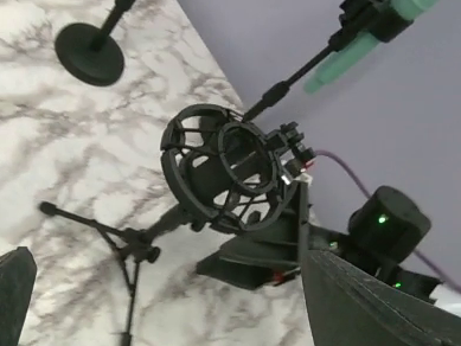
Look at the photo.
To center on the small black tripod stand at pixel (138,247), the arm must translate left.
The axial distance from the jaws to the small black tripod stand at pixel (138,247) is 9 in.
